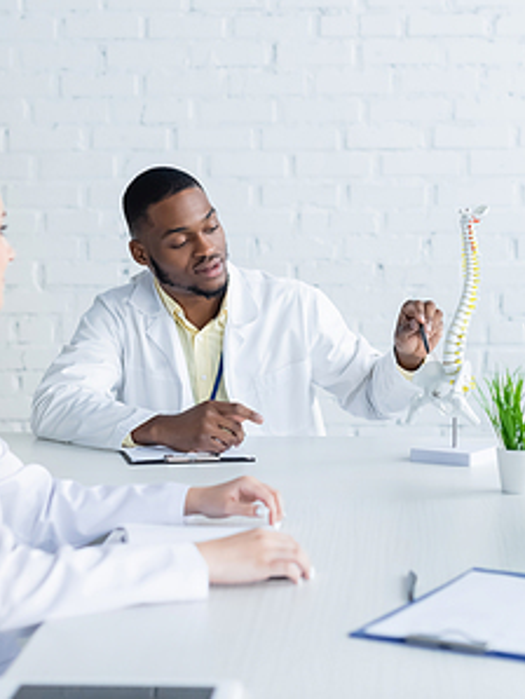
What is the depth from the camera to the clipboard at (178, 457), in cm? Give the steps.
Edge pixels: (121, 455), (254, 456)
Physical size parallel to the image plane ≈ 28.0 cm
Size in pixels = √((254 - 121)² + (456 - 455)²) = 133 px
Focal length ≈ 1120 px
Depth = focal length · physical size / size in pixels = 1120 · 28.0 / 133 = 235.8 cm
